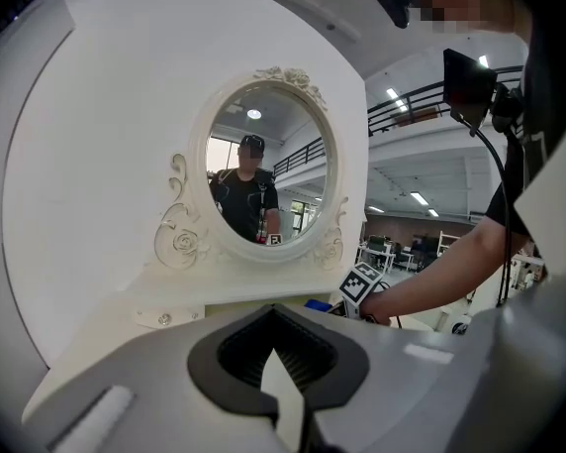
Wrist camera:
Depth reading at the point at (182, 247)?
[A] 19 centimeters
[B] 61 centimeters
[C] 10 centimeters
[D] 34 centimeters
D
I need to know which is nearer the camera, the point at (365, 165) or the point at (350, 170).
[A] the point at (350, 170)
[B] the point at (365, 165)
A
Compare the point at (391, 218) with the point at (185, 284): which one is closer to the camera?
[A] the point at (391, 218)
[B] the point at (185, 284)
B
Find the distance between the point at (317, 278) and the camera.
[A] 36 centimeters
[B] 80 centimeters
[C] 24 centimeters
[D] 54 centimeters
D
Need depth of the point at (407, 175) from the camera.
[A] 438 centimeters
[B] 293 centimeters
B
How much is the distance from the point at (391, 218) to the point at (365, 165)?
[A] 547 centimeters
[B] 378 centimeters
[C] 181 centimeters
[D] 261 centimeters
A
